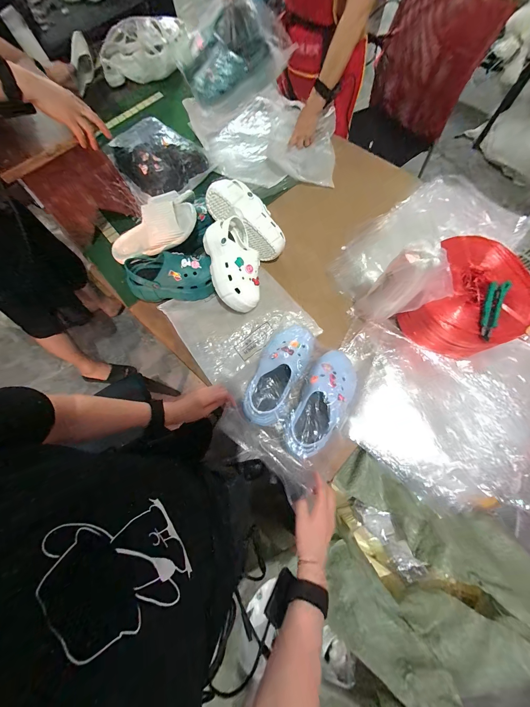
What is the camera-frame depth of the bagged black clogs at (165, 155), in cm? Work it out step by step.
Edge pixels: (138, 121), (183, 193)
Real size parallel to the image plane: about 27.8 cm
Apparent size = sqrt((183 - 138)^2 + (193 - 121)^2) = 85 px
Focal length: about 250 px
Distance from the camera = focal length * real size / apparent size = 250 * 27.8 / 85 = 81.8 cm
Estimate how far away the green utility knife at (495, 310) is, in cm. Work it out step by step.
Edge pixels: (506, 280), (485, 341)
Real size parallel to the image plane: about 14.0 cm
Apparent size = sqrt((506 - 485)^2 + (341 - 280)^2) = 65 px
Distance from the camera = focal length * real size / apparent size = 250 * 14.0 / 65 = 53.8 cm
